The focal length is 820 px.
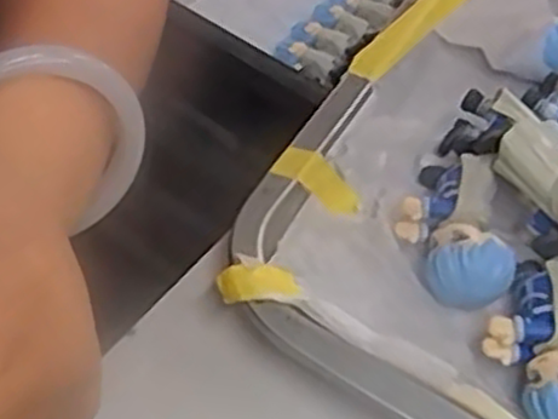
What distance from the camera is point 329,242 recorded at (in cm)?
30.5

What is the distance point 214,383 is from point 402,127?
125 millimetres

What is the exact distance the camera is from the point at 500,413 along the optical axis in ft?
0.890

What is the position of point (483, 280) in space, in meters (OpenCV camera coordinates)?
(0.064, 0.021, 0.293)

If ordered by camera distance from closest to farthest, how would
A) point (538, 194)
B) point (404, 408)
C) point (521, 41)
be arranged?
point (404, 408) → point (538, 194) → point (521, 41)

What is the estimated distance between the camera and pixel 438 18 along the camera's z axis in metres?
0.378

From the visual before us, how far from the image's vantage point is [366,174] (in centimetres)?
33.8

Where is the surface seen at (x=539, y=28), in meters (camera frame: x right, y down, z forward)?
(0.107, -0.078, 0.370)

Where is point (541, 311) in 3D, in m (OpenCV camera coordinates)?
(0.079, 0.030, 0.285)

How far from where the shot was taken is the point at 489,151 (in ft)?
1.033

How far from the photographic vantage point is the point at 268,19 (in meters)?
0.761

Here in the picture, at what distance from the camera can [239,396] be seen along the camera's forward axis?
11.05 inches

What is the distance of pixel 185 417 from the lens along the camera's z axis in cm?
27.7

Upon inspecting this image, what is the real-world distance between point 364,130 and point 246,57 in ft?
1.038

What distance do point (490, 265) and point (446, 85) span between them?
11.1 centimetres

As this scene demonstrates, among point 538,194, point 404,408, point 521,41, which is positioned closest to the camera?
point 404,408

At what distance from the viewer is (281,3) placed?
760mm

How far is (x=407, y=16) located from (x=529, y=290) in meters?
0.138

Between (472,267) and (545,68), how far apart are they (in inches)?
4.76

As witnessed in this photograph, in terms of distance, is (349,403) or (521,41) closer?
(349,403)

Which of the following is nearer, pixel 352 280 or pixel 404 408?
pixel 404 408

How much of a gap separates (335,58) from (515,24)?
1.137 feet
